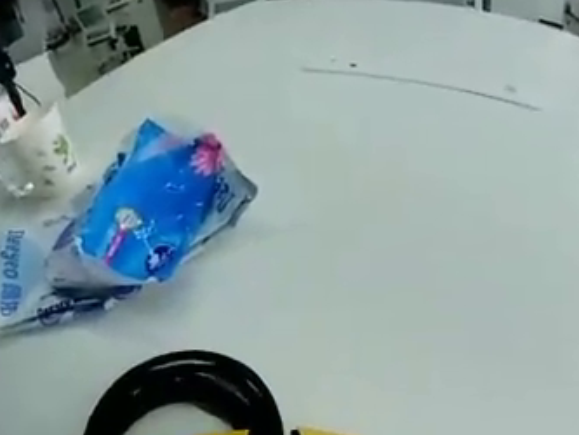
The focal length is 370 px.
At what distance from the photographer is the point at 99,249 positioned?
0.19 metres

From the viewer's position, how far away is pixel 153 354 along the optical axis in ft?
0.59

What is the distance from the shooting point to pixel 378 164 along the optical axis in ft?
0.92

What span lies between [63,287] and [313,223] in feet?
0.57

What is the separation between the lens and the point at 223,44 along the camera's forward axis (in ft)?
2.09

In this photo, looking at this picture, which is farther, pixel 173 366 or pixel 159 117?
pixel 159 117

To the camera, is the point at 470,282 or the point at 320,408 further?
the point at 470,282

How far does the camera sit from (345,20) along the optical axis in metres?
0.68

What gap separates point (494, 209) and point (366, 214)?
9.4 centimetres

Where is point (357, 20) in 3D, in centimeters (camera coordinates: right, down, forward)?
(14.2, -40.5, 66.6)

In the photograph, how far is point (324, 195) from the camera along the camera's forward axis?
25.9cm

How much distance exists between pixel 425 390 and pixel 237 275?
12.4 cm

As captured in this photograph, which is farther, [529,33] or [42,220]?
[529,33]

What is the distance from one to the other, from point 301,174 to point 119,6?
184.66 inches

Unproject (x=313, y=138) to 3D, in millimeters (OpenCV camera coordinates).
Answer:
(22, -70, 321)

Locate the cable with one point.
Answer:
(183,414)

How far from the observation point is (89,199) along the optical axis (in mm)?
282

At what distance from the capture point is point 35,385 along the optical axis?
16.8 cm
